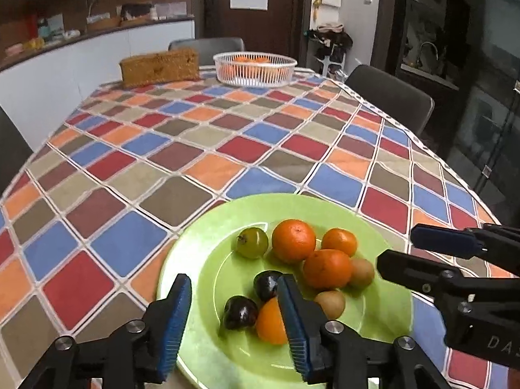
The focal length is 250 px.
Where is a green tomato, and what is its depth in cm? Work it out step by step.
Position in the image: (252, 245)
Endpoints: (236, 240), (268, 245)
Size in the image = sqrt((268 - 236)**2 + (245 - 240)**2) = 32 px
Real size ~ 2.9 cm
Depth = focal length * real size / size in the image = 250 * 2.9 / 32 = 22.7 cm
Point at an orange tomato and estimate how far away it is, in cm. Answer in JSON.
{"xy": [340, 240], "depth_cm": 21.1}
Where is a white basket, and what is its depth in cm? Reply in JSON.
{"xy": [272, 74], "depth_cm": 65.3}
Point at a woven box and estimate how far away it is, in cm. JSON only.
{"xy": [177, 65], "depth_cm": 67.3}
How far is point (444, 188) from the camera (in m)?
0.336
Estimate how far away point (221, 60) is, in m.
0.633
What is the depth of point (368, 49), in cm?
137.0
